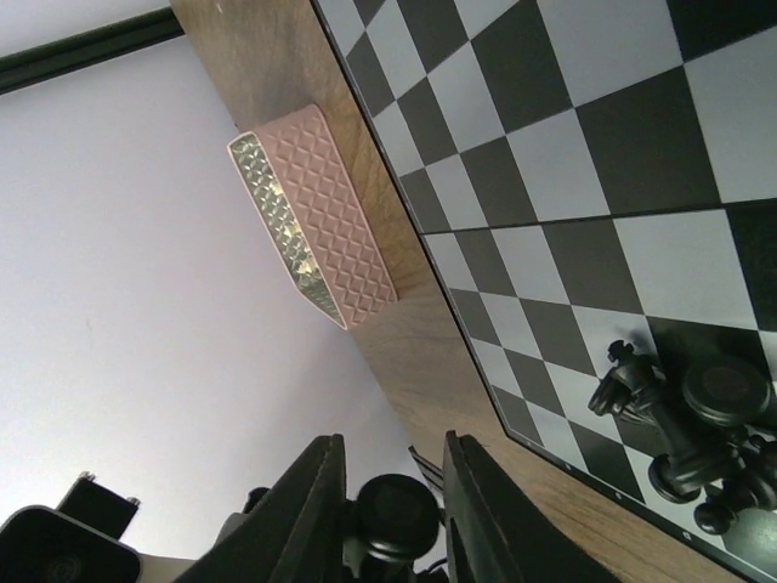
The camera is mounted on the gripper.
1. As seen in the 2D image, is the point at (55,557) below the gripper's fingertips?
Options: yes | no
yes
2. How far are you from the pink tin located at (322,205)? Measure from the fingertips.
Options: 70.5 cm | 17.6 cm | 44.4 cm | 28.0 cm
28.0 cm
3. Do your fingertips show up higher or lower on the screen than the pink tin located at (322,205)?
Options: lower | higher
lower
